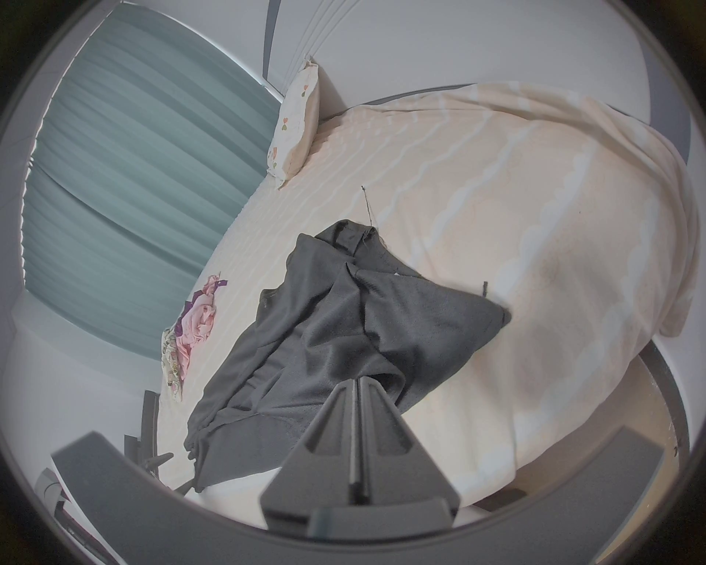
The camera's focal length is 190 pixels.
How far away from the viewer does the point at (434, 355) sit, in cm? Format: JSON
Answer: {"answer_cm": 10.3}
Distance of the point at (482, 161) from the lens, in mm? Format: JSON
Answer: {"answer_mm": 158}
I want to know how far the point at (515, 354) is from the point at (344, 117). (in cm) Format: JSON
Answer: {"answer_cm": 76.4}
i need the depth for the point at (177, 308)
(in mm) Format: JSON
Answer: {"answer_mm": 1548}
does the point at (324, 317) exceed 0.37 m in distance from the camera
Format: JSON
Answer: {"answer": false}
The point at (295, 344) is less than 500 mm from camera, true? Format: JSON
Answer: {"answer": true}
